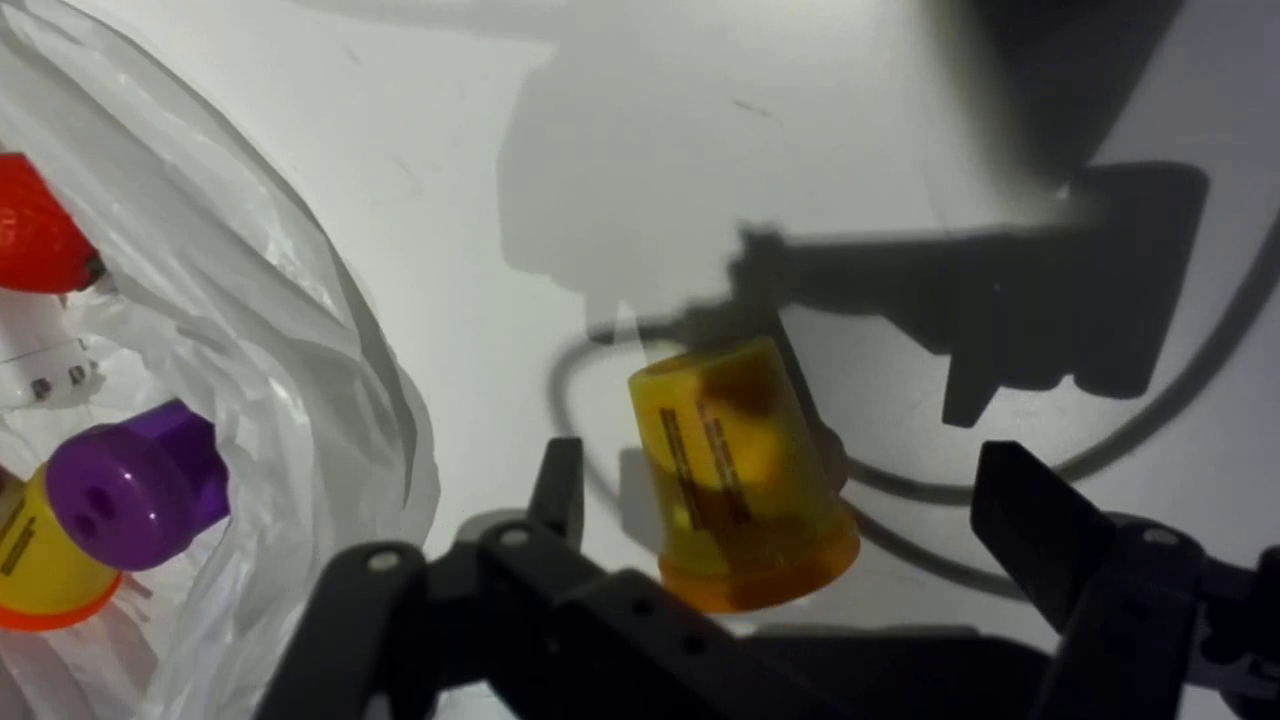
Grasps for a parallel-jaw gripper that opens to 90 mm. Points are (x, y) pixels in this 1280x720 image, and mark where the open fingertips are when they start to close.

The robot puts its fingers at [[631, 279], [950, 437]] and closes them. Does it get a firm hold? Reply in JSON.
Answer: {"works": false, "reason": "slips"}

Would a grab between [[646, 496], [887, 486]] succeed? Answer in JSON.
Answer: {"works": true}

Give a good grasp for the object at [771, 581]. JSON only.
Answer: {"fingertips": [[587, 382], [914, 526]]}

